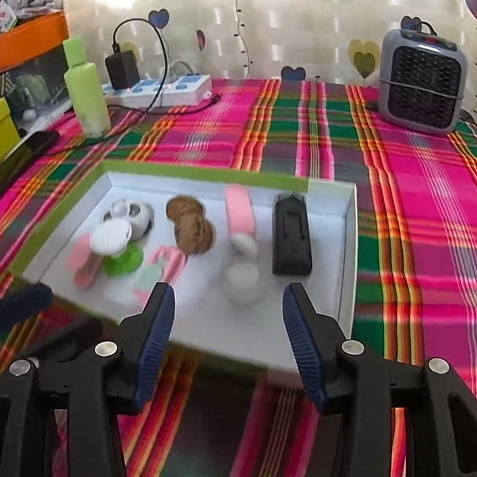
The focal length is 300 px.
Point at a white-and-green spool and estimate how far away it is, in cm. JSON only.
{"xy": [119, 249], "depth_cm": 19.7}
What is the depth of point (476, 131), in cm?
33.0
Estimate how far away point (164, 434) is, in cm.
13.4
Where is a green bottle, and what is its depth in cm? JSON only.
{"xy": [87, 88], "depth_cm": 35.4}
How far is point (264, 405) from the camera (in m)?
0.142
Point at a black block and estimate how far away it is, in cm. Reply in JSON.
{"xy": [292, 235], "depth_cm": 20.3}
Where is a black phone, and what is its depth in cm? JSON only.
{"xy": [16, 166], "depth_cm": 35.6}
